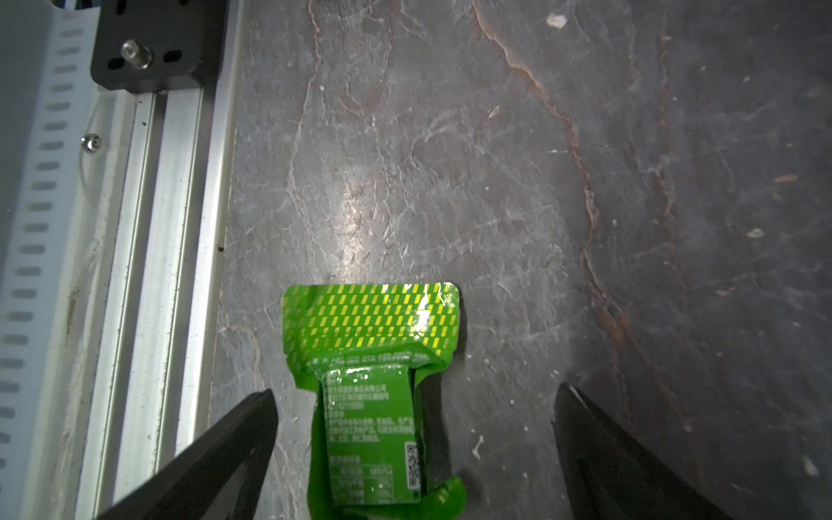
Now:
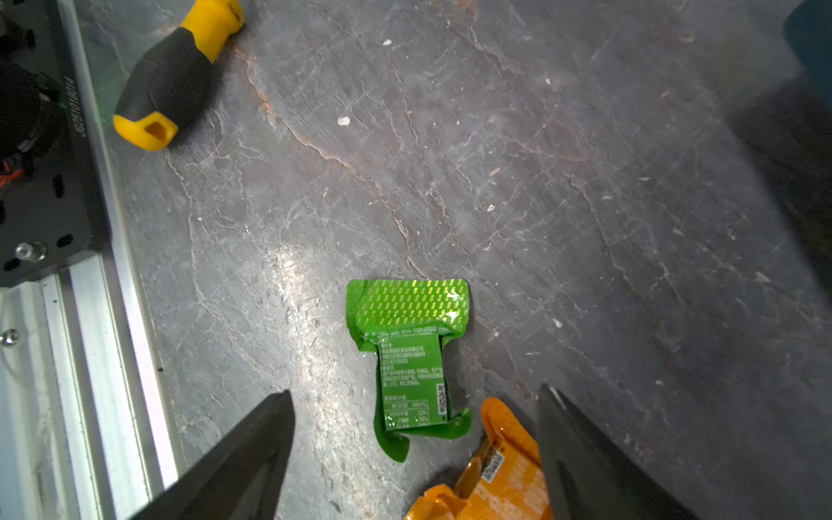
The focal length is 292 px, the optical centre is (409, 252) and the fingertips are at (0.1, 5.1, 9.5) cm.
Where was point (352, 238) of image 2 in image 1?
[509, 190]
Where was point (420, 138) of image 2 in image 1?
[671, 83]
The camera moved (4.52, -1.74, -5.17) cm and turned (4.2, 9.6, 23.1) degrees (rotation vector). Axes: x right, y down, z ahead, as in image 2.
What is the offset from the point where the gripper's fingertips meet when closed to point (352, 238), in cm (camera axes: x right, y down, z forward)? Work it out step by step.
In image 1: (509, 190)
Lens distortion: small
Without the rotation = (509, 190) rotated by (-4.2, -9.6, -23.1) degrees = (431, 190)
Parallax in x = 431 - 352 = 79 px
Pixels from centre = 431 - 409 = 22 px
Depth = (focal length * move right - pixels from centre * move ahead) / parallax = (292 * 4.52 - 22 * (-5.17)) / 79 = (1319.84 - (-113.74)) / 79 = 1433.58 / 79 = 18.1 cm
Right of the camera = (x - centre x) * depth / focal length = (352 - 409) * 18.1 / 292 = -3.5 cm
Down from the camera = (y - centre y) * depth / focal length = (238 - 252) * 18.1 / 292 = -0.9 cm
Offset = (right, down, depth) - fingertips = (-3.5, -0.9, 18.1) - (0.1, 5.1, 9.5) = (-3.6, -6.0, 8.6) cm
Would closing now pinch that exact spot? no
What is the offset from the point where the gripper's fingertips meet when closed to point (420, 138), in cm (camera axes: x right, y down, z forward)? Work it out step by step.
In image 1: (671, 83)
Lens distortion: small
Without the rotation = (671, 83) rotated by (-4.2, -9.6, -23.1) degrees = (518, 58)
Parallax in x = 518 - 420 = 98 px
Pixels from centre = 518 - 409 = 109 px
Depth = (focal length * move right - pixels from centre * move ahead) / parallax = (292 * 4.52 - 109 * (-5.17)) / 98 = (1319.84 - (-563.53)) / 98 = 1883.37 / 98 = 19.2 cm
Right of the camera ~ 0.7 cm
Down from the camera ~ -7.0 cm
Offset = (right, down, depth) - fingertips = (0.7, -7.0, 19.2) - (0.1, 5.1, 9.5) = (0.6, -12.1, 9.7) cm
Would closing now pinch that exact spot? no
